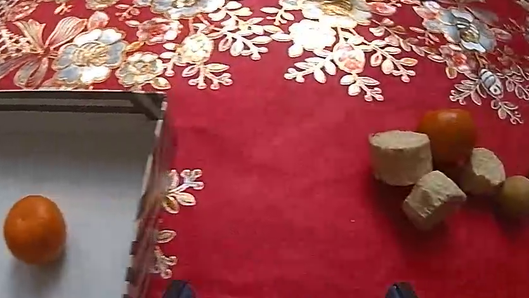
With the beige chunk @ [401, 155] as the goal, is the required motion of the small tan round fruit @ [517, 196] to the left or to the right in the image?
Left.

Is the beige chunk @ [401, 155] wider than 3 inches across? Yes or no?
No.

